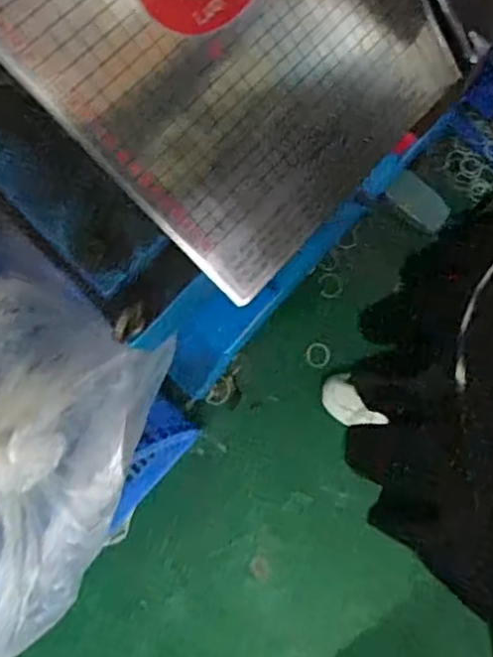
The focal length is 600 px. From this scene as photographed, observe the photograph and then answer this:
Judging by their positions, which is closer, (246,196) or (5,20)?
(5,20)

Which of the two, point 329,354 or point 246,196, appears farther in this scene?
point 329,354

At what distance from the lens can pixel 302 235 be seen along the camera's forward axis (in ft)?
1.357

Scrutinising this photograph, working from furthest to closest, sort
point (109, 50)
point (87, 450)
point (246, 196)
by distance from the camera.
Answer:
point (87, 450)
point (246, 196)
point (109, 50)

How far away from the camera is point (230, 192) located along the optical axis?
1.217 feet

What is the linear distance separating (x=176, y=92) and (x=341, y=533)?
1089mm

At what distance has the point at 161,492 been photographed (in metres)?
1.287

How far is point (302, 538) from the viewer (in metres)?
1.263

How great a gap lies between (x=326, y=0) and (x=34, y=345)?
1.603ft

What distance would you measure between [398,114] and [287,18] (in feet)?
0.386

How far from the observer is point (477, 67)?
42.0 centimetres

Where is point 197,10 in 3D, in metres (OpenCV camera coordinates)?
(-0.028, -0.177, 0.306)

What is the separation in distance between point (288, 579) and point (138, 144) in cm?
107.7

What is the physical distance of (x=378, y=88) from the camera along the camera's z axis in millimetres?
387

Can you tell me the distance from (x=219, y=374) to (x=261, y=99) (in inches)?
37.45

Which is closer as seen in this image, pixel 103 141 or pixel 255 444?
pixel 103 141

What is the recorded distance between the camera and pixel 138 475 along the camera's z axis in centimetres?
124.6

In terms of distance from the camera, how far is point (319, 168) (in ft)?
1.308

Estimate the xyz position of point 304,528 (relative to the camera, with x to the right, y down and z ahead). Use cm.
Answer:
(11.3, 35.3, 126.5)

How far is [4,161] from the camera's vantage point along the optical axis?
1.693 ft

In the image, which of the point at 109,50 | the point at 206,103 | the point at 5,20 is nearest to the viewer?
the point at 5,20

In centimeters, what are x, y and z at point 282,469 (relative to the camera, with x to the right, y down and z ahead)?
(7.3, 25.3, 127.7)

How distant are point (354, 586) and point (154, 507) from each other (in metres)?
0.398
